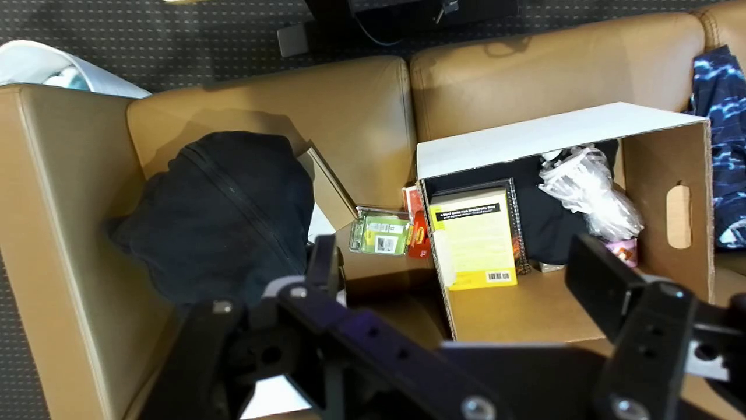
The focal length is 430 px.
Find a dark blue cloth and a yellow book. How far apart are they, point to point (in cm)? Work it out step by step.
Dark blue cloth: pixel (725, 133), depth ≈ 79.7 cm
Yellow book: pixel (475, 240), depth ≈ 82.6 cm
Gap in the image plane ≈ 50.0 cm
Depth gap = 82.6 - 79.7 = 2.9 cm
Straight-line distance = √(gap in the image plane² + depth gap²) = √(50.0² + 2.9²) = 50.1 cm
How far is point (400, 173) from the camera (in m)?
0.88
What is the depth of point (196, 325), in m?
0.10
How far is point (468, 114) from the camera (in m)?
0.84
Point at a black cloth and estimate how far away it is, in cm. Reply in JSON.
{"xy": [544, 215], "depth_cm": 83.2}
